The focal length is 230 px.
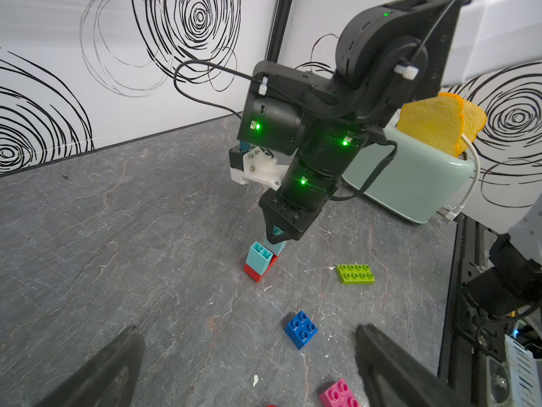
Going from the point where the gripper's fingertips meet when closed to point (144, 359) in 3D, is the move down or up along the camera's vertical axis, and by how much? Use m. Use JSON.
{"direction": "down", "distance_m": 0.120}

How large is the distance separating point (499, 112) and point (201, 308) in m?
0.754

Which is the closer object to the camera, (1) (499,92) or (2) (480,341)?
(2) (480,341)

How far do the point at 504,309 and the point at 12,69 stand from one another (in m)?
0.909

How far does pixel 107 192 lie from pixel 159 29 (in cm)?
37.0

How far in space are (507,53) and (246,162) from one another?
25.0 cm

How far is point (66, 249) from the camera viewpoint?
30.6 cm

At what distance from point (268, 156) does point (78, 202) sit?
0.343 m

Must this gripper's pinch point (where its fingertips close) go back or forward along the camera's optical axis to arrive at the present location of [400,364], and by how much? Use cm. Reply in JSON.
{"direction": "back", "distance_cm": 2.1}

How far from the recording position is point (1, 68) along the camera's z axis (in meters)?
0.331

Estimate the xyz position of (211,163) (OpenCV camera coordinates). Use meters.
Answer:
(-0.149, -0.092, 0.551)

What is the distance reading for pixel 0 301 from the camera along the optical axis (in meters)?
0.242

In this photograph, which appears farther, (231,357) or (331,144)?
(231,357)

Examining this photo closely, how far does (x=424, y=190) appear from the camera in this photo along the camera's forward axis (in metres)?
0.532

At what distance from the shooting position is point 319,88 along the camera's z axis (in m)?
0.206

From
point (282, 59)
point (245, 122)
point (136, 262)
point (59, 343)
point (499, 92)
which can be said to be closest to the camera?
point (245, 122)

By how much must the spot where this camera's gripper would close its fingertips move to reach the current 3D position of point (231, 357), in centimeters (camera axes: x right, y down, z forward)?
(-4.2, 13.0, 18.6)

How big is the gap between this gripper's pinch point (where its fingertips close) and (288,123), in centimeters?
17.1

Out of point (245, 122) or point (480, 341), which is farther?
point (480, 341)

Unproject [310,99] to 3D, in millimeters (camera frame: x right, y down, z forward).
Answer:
(34, -87, 208)

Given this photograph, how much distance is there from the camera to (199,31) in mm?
582

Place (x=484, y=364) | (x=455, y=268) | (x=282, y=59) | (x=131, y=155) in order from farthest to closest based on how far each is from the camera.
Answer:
(x=282, y=59), (x=455, y=268), (x=131, y=155), (x=484, y=364)

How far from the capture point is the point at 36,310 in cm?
24.8

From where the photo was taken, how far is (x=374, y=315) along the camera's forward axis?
1.264 ft

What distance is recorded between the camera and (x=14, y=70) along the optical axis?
1.128 feet

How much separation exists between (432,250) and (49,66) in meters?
0.846

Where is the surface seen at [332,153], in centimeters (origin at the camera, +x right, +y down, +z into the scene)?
(5.9, -4.6, 23.0)
